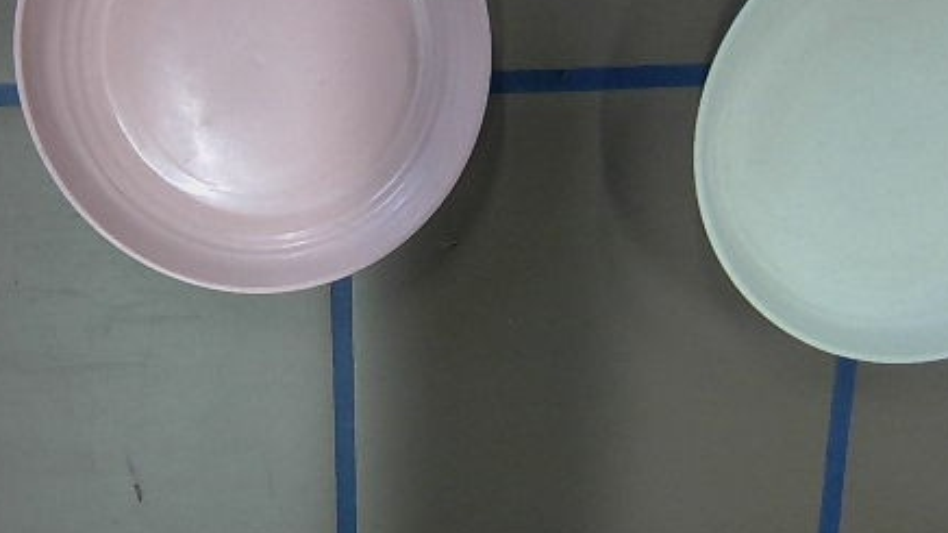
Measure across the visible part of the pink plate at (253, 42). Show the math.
Actual size: about 20.4 cm
Opposite edges: (16, 48), (488, 48)
Apparent size = 488 - 16 = 472 px
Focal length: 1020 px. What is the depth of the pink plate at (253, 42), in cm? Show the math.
Depth = focal length * actual size / apparent size = 1020 * 20.4 / 472 = 44.1 cm
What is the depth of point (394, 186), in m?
0.46
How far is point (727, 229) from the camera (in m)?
0.46
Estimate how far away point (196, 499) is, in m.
0.52
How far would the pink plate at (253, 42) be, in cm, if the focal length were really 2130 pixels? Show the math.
Depth = focal length * actual size / apparent size = 2130 * 20.4 / 472 = 92.1 cm
